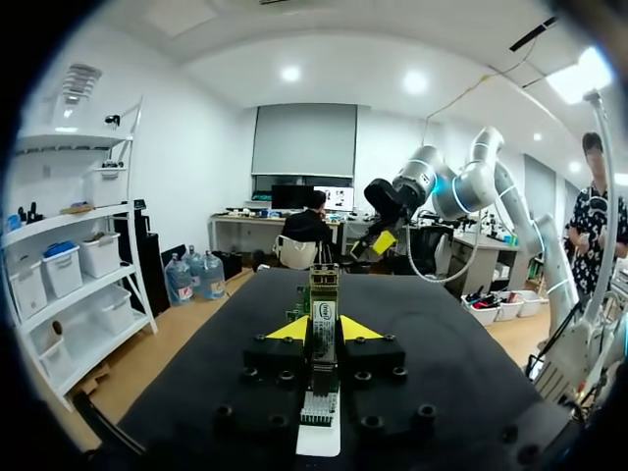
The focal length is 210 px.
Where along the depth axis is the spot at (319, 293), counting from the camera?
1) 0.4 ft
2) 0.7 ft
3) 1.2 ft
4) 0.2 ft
1
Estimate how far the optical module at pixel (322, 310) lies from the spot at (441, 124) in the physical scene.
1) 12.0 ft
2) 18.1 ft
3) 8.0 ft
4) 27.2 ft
1
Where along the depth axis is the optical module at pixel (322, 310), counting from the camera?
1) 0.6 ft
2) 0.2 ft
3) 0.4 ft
3
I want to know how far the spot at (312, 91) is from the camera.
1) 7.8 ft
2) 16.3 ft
1
